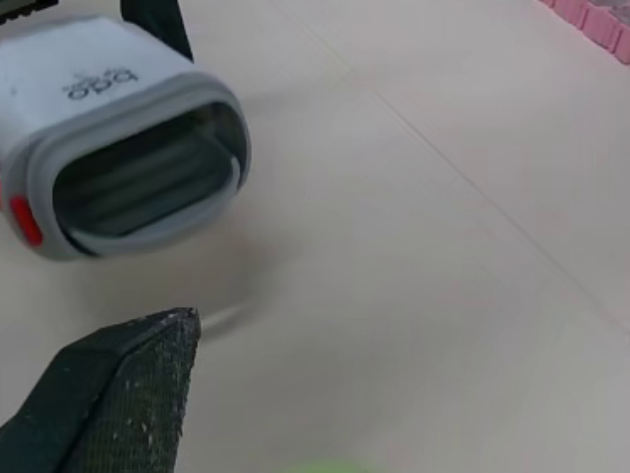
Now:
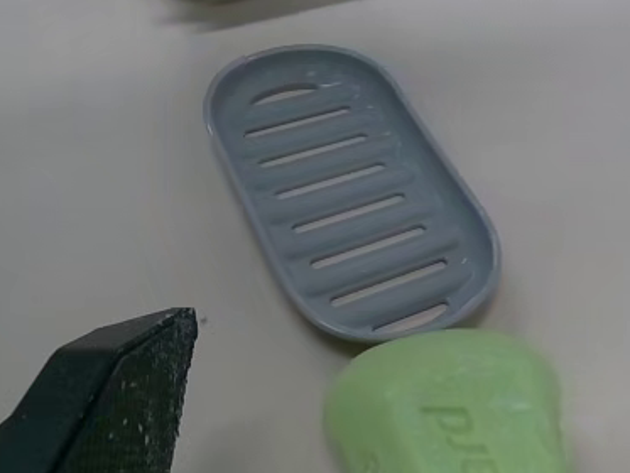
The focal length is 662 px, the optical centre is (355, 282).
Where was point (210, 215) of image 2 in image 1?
hidden
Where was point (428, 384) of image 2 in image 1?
out of view
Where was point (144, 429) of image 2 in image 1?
on the gripper
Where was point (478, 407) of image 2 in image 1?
out of view
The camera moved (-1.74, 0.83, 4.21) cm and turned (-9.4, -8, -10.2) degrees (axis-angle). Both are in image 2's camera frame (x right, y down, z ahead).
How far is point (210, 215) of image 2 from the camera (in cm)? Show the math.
Match in image 1: hidden, so can't triangulate
Depth ≈ 17.8 cm
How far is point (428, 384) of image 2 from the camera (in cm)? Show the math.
Match in image 1: out of view, so can't triangulate
Depth ≈ 12.6 cm
